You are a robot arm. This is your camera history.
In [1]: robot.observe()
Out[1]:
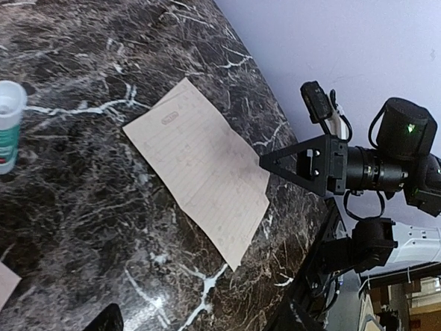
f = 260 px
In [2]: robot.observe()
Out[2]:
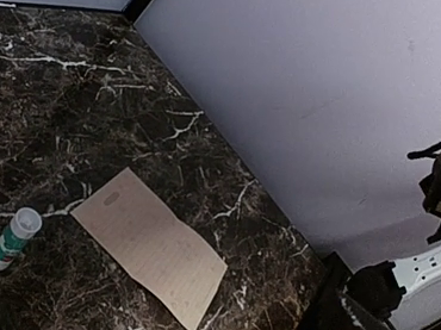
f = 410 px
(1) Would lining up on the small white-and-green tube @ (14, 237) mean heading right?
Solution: no
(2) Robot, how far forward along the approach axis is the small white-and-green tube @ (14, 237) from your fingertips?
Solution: 179 mm
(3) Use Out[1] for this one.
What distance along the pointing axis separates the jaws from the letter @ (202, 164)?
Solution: 231 mm
